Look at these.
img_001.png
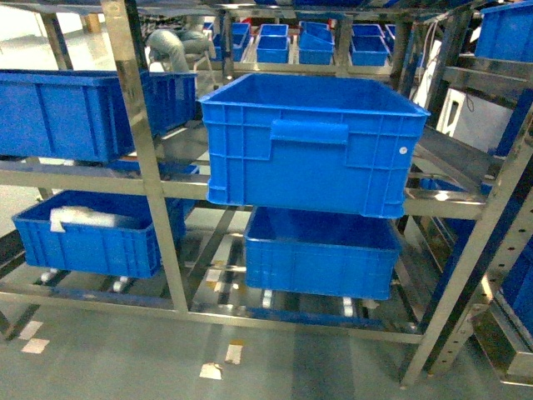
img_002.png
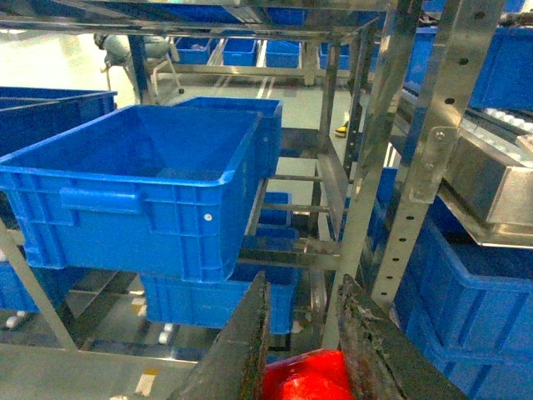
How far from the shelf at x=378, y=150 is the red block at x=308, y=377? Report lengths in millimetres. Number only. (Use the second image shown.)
446
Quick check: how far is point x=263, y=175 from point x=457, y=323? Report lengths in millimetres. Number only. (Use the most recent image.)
554
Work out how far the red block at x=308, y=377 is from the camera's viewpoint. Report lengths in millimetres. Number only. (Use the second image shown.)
84
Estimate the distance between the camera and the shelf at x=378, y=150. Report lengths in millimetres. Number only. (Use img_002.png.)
485
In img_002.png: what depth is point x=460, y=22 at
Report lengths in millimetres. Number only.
396
